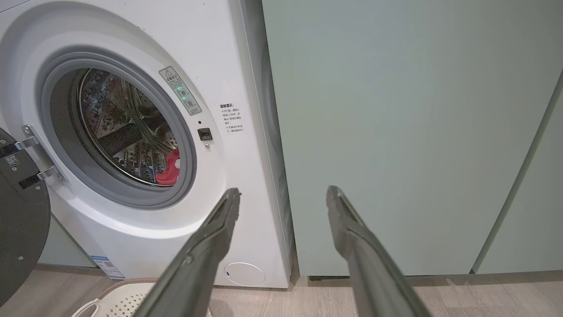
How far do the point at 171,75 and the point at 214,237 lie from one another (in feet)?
1.130

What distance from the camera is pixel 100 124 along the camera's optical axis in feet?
2.038

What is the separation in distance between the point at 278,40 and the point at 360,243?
0.291m

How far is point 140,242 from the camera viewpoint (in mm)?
546

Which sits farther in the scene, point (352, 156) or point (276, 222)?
point (276, 222)

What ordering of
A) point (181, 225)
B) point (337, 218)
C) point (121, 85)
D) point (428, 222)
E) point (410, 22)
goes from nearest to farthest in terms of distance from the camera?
point (337, 218) < point (410, 22) < point (428, 222) < point (181, 225) < point (121, 85)

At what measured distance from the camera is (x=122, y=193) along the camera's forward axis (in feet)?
1.655

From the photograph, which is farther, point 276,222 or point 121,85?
point 121,85

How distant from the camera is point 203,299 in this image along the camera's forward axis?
63 mm

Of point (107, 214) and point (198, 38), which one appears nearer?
point (198, 38)

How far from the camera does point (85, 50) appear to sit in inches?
13.12

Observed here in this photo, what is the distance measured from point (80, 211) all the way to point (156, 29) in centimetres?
50.0

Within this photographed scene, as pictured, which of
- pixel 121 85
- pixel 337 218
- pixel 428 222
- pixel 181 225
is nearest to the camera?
pixel 337 218

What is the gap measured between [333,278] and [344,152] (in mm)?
427

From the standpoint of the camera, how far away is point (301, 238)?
477 millimetres

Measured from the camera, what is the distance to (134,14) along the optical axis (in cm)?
28.6

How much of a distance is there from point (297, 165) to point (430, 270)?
1.410 feet

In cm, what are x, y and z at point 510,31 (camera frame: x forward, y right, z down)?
(26.1, 30.2, -17.0)

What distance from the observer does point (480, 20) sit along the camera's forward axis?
259mm

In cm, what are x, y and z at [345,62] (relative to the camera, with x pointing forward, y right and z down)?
(29.7, 9.1, -13.5)

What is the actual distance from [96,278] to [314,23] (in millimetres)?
1043

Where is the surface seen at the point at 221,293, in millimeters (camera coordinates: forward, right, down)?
(619, -174, 391)

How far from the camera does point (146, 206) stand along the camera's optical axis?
19.86 inches
